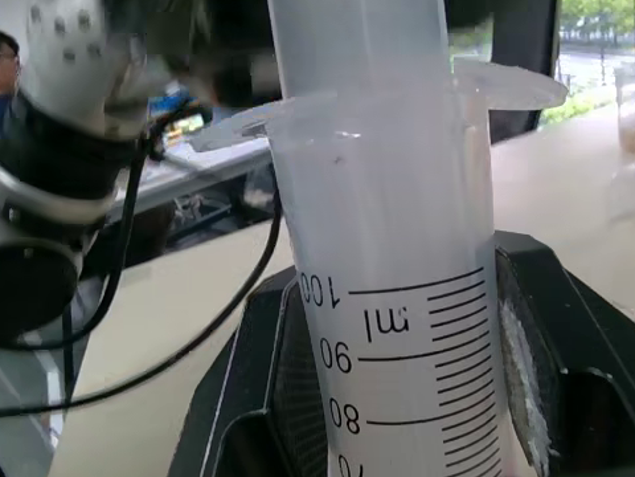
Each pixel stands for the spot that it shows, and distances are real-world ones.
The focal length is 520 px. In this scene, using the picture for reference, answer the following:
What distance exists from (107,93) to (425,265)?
0.20 m

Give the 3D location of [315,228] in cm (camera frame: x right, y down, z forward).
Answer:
(0.0, -0.1, 7.7)

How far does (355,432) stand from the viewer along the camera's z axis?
3.15 inches

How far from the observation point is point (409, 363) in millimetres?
75

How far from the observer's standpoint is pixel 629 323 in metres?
0.06

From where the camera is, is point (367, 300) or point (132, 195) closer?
point (367, 300)

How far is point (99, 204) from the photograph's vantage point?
27.4 centimetres

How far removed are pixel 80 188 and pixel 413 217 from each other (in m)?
0.23

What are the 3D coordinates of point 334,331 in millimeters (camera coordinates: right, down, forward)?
(3, 14, 78)

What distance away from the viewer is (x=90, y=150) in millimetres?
253

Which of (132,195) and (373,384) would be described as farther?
(132,195)

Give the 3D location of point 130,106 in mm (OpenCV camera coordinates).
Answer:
(-86, -61, 248)

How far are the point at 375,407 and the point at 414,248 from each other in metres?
0.03

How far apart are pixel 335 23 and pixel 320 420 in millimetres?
59

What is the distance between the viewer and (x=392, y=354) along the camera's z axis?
7.5cm

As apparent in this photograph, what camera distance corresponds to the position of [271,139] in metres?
0.08

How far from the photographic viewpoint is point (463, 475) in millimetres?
80

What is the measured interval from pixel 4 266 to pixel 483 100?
25.2 cm

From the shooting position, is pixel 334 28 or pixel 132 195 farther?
pixel 132 195

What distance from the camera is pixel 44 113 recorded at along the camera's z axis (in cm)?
23.8
